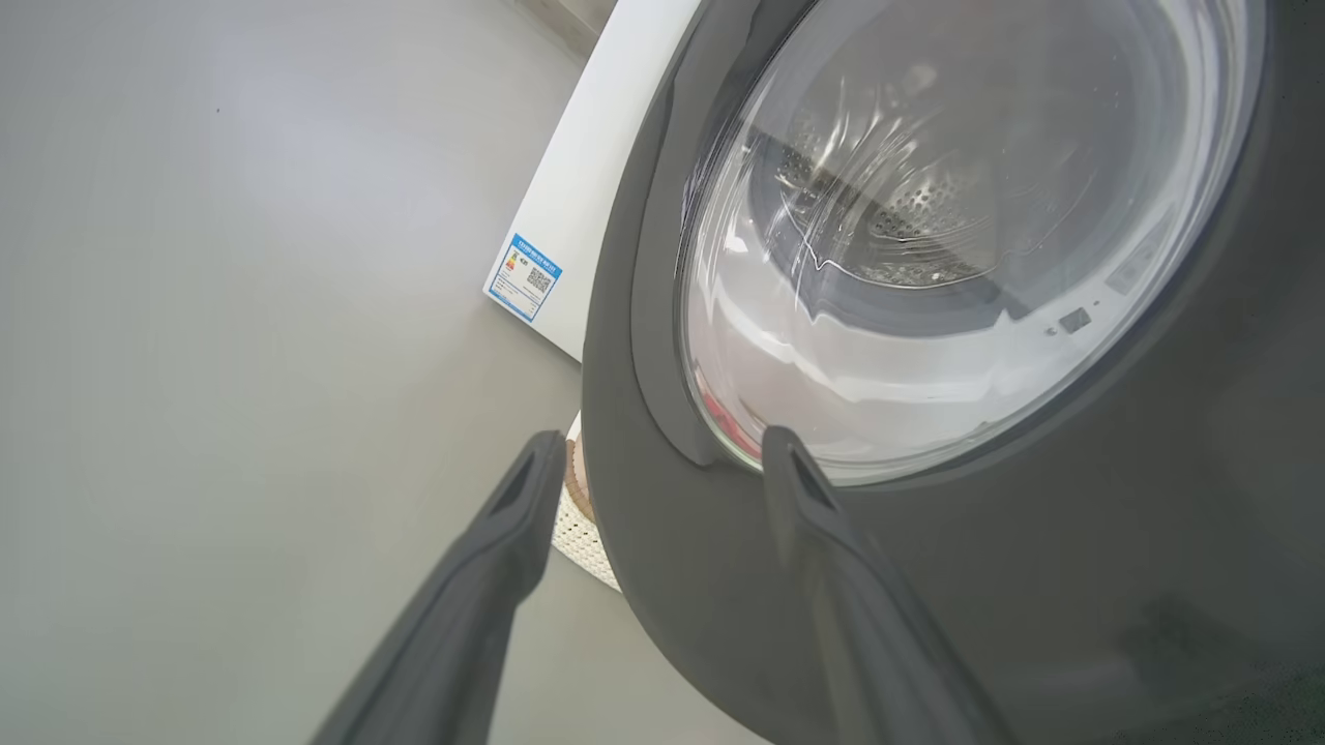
I'm wondering whether the blue label is less wide than 20 centimetres.
Answer:
yep
